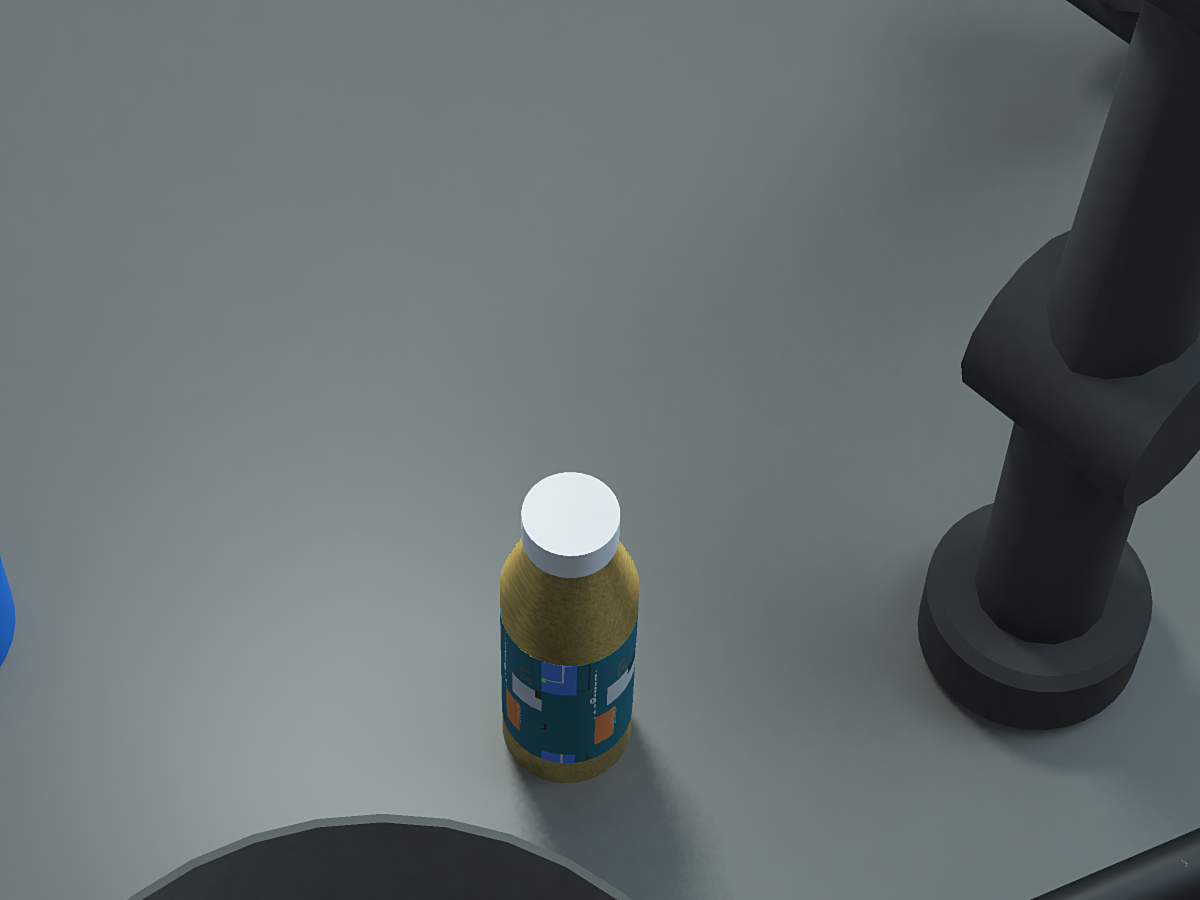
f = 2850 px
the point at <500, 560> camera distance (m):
1.017
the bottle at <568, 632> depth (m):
0.886
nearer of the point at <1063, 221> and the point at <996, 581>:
point at <996, 581>
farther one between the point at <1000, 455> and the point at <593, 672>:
point at <1000, 455>
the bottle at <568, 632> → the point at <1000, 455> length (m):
0.230
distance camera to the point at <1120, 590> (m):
0.974
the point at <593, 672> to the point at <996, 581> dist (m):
0.143
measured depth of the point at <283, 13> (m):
1.158
